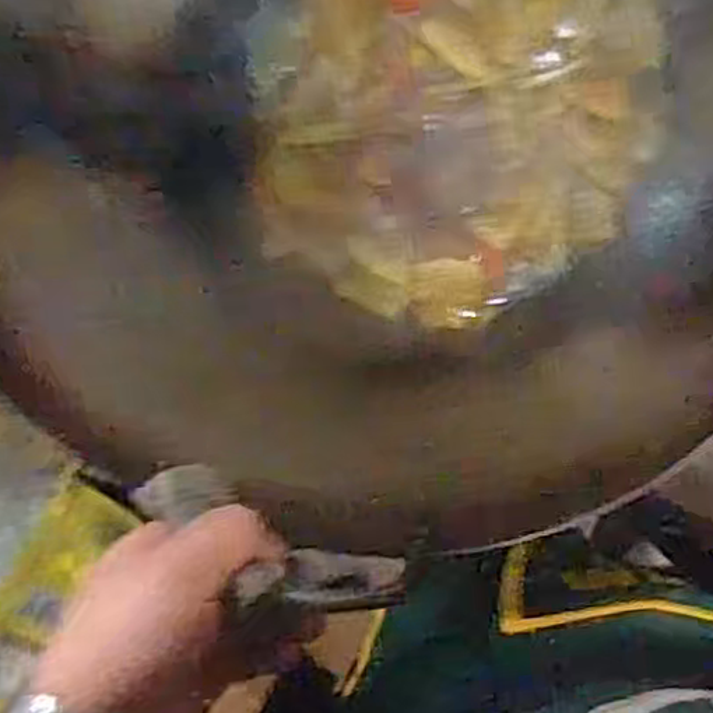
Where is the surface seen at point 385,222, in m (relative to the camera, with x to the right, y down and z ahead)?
(0.020, -0.080, 0.591)

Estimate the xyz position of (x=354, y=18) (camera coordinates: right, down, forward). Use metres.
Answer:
(0.002, -0.205, 0.600)

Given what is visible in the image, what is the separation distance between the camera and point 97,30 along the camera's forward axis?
1.862ft

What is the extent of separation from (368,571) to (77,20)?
1.137ft

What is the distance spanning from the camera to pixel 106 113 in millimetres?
565

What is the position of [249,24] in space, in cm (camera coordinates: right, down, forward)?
(-5.9, -19.7, 59.7)

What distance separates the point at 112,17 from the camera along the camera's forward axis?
0.571 m

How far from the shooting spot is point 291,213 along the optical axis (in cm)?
58.8

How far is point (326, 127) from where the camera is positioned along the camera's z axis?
59.6cm

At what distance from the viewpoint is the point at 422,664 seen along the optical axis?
417mm

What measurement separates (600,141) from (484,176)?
0.073 meters

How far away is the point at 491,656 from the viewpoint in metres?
0.423

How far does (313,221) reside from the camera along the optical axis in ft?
1.935

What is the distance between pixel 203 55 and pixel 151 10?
0.035 meters

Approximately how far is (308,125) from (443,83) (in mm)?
86

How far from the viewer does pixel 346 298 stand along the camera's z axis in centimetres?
58.3

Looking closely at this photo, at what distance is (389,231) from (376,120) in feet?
0.223
